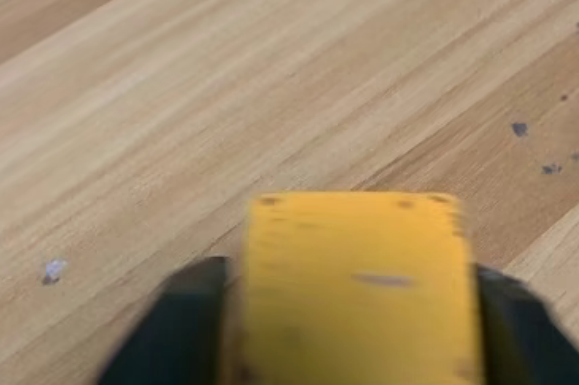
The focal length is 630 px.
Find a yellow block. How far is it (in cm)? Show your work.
Position in the image: (360, 309)
Opposite edges: (243, 314), (478, 314)
Size in the image = 478 - 243 = 235 px
True size ~ 4.0 cm
Depth = focal length * true size / size in the image = 630 * 4.0 / 235 = 10.7 cm
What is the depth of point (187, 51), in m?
0.180
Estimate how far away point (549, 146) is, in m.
0.160
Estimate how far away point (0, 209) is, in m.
0.158
